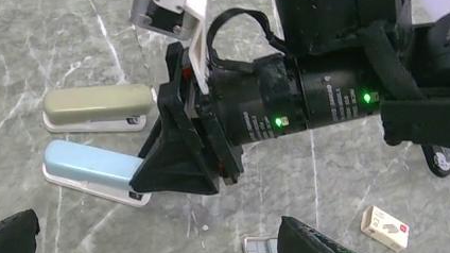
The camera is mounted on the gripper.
Q: Is the stapler at pixel (118,107) still farther away than 300 mm along the line the tool tip is pointing?
A: no
Q: Say whether the small whitish staple box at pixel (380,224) is less than 200 mm from the pincer tips.
A: no
Q: How far should the hand move laterally to line up with the stapler at pixel (118,107) in millimetres?
A: left: 49 mm
